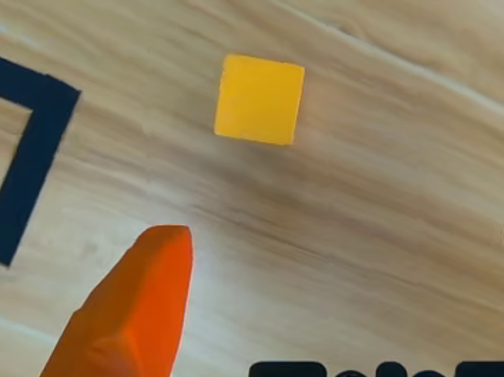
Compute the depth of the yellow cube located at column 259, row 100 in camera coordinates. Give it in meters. ~0.262 m
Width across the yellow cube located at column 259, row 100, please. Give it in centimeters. ~3.8 cm
